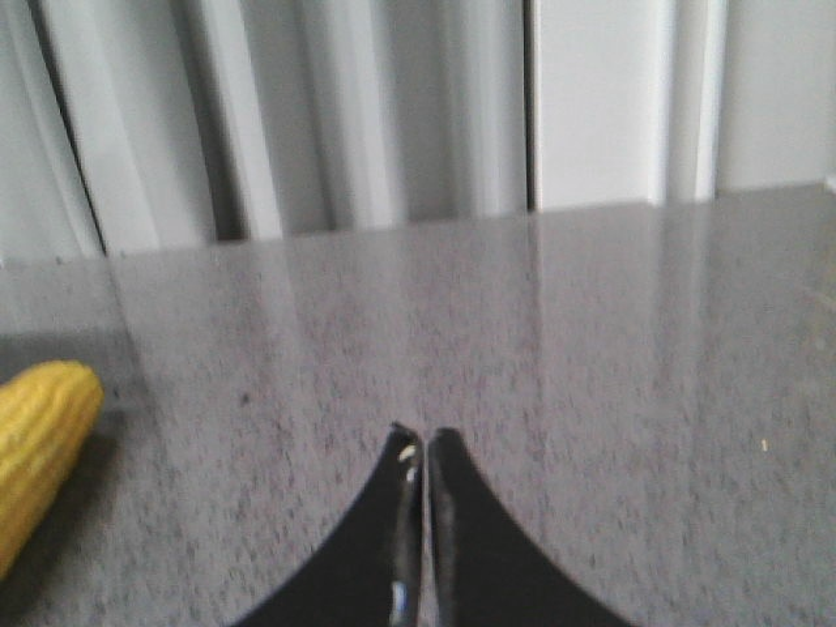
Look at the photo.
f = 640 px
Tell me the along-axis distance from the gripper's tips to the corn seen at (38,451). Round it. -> 13 cm
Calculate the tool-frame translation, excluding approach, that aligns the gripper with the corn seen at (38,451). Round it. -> 15 cm to the left, 8 cm down
